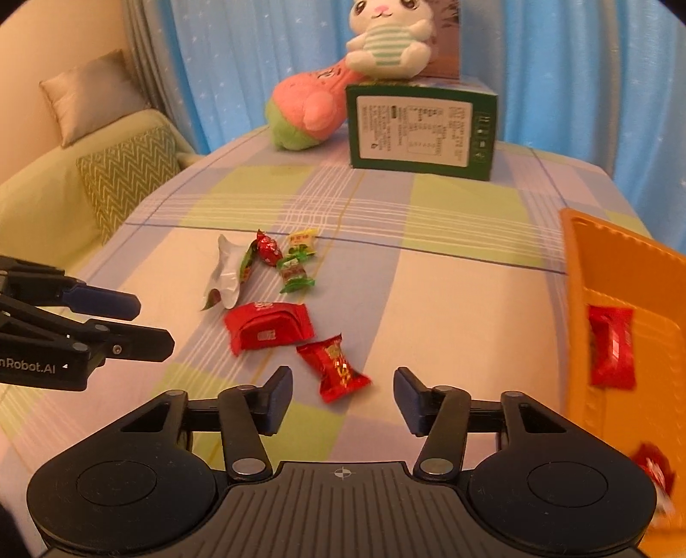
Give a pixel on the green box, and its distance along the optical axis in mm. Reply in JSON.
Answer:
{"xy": [422, 131], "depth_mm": 379}

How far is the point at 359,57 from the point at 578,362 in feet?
1.39

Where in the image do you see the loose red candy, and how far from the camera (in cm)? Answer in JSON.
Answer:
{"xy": [337, 369], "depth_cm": 20.6}

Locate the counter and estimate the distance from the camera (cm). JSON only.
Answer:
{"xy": [450, 292], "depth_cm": 26.3}

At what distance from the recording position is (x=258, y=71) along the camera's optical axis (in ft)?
2.74

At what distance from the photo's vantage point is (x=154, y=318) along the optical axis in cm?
27.2

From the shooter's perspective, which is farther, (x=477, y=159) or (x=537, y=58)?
(x=537, y=58)

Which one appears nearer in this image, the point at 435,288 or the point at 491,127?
the point at 435,288

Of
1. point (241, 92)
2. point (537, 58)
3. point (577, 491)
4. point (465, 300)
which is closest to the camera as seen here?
point (577, 491)

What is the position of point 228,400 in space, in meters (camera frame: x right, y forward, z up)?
(-0.033, 0.087, -0.030)

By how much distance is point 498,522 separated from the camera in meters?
0.04

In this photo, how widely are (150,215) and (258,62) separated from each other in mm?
740

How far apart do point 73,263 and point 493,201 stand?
1.37m

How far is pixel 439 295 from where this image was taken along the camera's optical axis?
263mm

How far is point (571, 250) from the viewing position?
0.19m

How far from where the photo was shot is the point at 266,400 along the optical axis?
0.311 ft

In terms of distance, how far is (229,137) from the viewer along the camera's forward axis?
1.14 meters

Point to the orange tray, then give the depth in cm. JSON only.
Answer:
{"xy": [577, 266], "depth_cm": 18.1}

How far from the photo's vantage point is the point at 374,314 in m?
0.26

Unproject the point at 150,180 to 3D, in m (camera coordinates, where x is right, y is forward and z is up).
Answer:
(-0.715, 0.995, 0.438)

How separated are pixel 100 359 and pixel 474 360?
0.23 m
